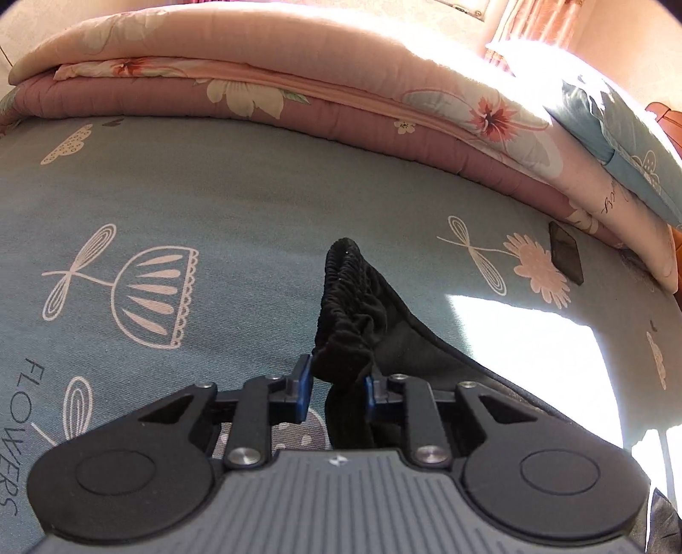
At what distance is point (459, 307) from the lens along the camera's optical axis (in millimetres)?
328

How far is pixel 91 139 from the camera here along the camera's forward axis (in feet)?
1.178

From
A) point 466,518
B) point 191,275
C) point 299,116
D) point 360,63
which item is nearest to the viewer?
point 466,518

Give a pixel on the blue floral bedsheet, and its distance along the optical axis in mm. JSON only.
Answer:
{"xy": [213, 205], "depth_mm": 330}

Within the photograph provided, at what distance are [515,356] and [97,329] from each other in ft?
1.357

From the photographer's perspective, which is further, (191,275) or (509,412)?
(191,275)

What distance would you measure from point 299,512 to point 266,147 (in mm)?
461

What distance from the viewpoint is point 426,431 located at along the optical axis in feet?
0.233

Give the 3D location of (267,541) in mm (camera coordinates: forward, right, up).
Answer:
(38, -11, -41)

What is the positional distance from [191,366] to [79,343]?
109mm

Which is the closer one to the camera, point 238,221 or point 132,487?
point 132,487

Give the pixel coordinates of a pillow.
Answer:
(618,141)

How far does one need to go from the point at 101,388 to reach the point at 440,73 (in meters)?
0.556

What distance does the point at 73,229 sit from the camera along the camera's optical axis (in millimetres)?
260

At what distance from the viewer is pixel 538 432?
6.1 cm

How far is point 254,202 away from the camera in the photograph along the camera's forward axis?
1.140 ft

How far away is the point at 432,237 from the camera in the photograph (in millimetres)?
388

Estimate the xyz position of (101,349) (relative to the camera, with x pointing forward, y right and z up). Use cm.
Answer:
(20.6, -19.5, -5.0)

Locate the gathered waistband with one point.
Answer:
(348, 315)

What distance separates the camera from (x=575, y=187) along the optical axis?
0.462 meters
